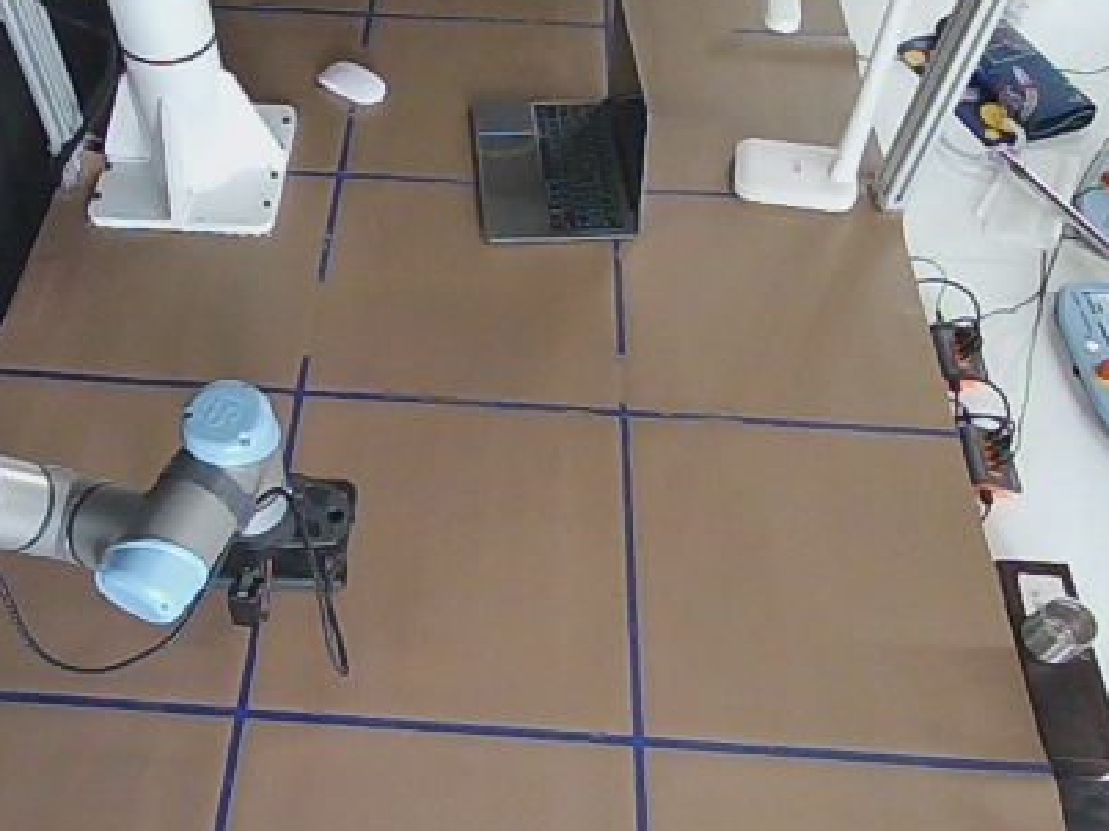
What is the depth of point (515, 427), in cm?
122.7
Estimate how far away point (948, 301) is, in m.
1.461
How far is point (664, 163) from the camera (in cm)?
150.1
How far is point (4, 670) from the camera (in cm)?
105.2
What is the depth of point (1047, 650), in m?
1.083
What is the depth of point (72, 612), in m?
1.089
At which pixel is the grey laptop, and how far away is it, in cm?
(576, 166), 149.3 cm
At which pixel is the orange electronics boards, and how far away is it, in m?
(989, 444), 1.288 m
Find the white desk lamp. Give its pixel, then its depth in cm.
(766, 174), 145.3 cm
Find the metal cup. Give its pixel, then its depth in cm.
(1063, 628), 109.2 cm
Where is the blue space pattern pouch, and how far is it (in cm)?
(1014, 92), 171.9 cm
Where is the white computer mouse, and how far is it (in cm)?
(359, 83), 157.0 cm
